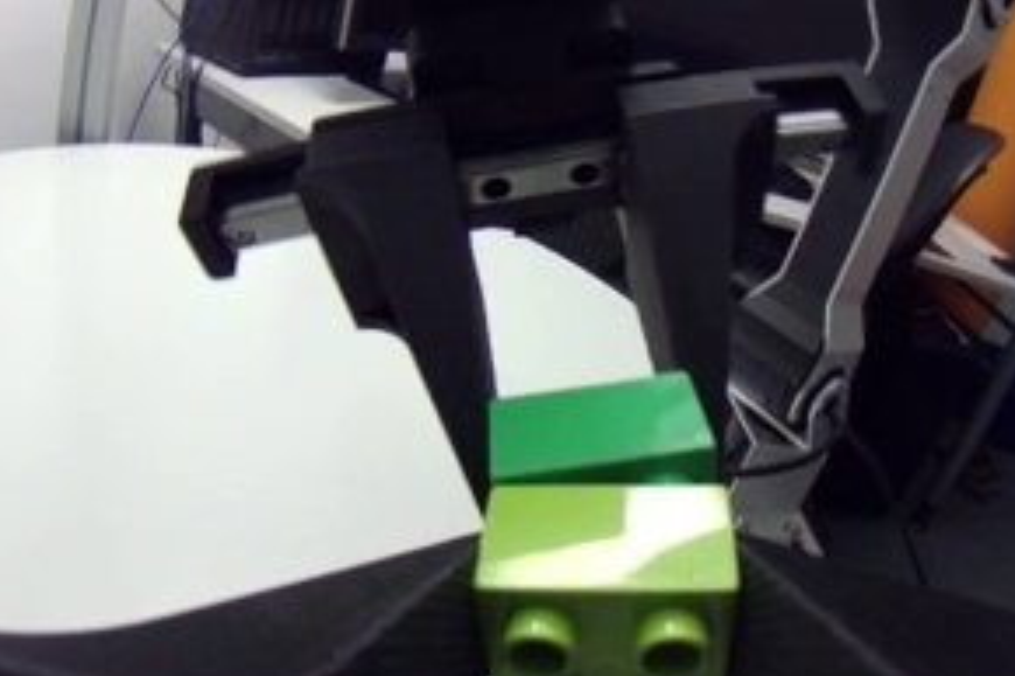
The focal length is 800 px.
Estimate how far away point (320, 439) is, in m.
0.507
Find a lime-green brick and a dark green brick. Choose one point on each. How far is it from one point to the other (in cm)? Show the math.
Lime-green brick: at (607, 607), depth ≈ 8.9 cm
Dark green brick: at (600, 429), depth ≈ 10.7 cm
Gap across the image ≈ 1.9 cm
Depth gap = 10.7 - 8.9 = 1.8 cm
Straight-line distance = √(gap across the image² + depth gap²) = √(1.9² + 1.8²) = 2.6 cm
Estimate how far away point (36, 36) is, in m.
0.954
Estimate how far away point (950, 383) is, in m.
1.715
